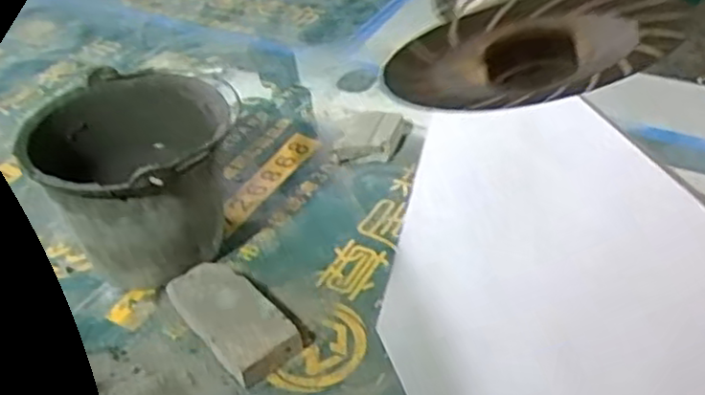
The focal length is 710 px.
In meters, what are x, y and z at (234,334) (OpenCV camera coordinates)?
(-0.166, 0.192, 0.992)

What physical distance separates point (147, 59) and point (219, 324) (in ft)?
2.874

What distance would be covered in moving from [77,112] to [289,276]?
0.437 metres

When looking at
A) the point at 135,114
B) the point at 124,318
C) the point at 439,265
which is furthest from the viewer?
the point at 135,114

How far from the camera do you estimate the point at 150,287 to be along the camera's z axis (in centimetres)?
110.5

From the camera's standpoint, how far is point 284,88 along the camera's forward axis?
1550 millimetres

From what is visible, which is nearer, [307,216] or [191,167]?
[191,167]

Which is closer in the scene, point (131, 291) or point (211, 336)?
point (211, 336)

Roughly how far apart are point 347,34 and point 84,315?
0.969m

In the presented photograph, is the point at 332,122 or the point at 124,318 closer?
the point at 124,318

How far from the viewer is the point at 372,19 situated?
1785 millimetres

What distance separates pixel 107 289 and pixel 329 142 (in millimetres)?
503

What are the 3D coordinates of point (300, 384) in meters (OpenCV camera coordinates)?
(-0.072, 0.258, 0.979)

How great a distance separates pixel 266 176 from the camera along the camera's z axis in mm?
1322

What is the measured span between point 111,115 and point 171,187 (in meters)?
0.269

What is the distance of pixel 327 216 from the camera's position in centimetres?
124.9

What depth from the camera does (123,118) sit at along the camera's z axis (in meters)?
1.178

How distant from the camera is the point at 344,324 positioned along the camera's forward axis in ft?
3.438

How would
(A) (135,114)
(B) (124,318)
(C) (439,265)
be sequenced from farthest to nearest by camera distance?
(A) (135,114) → (B) (124,318) → (C) (439,265)

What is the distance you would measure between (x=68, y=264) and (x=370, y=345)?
53.9cm

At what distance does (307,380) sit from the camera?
3.223ft

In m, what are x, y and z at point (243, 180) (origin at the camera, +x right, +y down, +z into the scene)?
(-0.207, -0.033, 1.348)

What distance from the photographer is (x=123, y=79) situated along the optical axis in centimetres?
113.4
